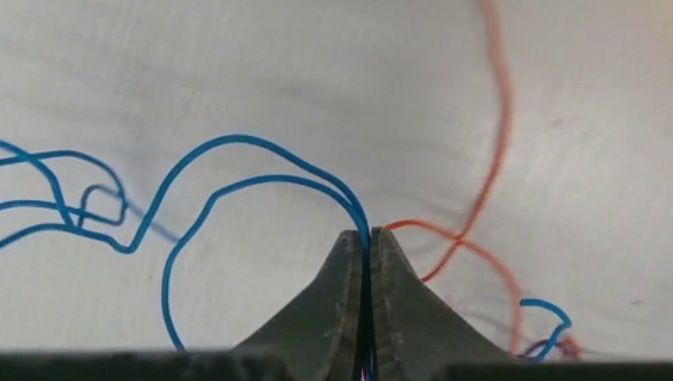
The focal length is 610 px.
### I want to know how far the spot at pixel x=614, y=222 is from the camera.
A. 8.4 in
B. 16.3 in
A

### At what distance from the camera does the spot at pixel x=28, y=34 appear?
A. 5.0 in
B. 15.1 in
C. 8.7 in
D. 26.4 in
C

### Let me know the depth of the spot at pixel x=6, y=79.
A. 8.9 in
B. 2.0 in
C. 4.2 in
A

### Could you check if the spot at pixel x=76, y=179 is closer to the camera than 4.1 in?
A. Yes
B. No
B

